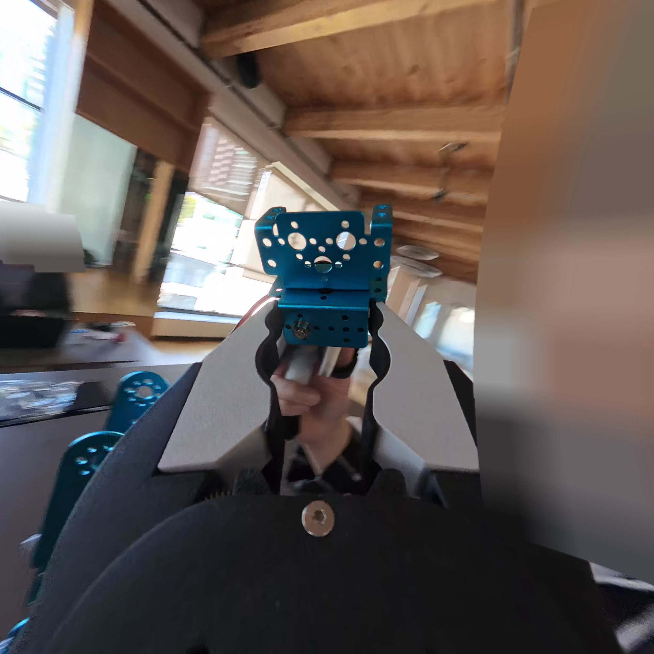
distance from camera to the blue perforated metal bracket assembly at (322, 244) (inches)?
Approximately 4.6 in
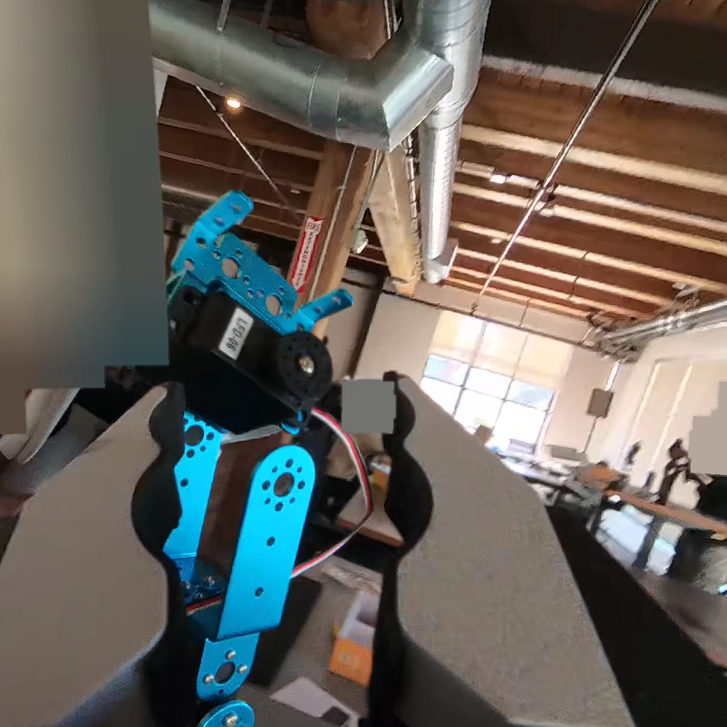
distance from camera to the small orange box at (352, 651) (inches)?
Approximately 49.4 in
